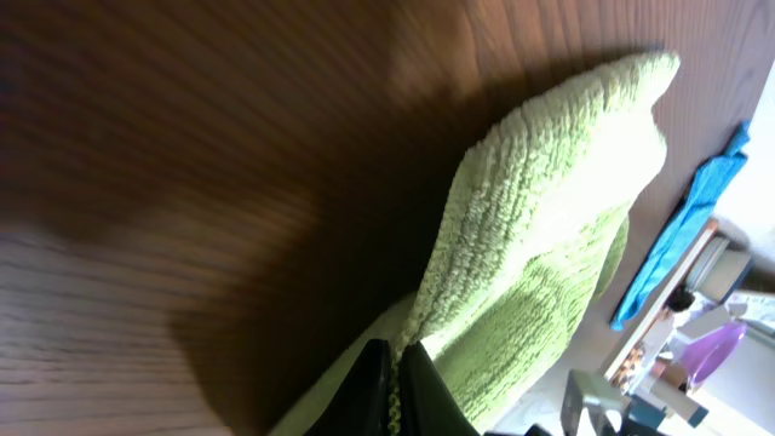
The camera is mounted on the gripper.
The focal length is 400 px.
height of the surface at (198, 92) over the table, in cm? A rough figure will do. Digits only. 0
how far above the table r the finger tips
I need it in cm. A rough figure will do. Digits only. 4
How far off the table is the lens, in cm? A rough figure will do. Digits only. 9
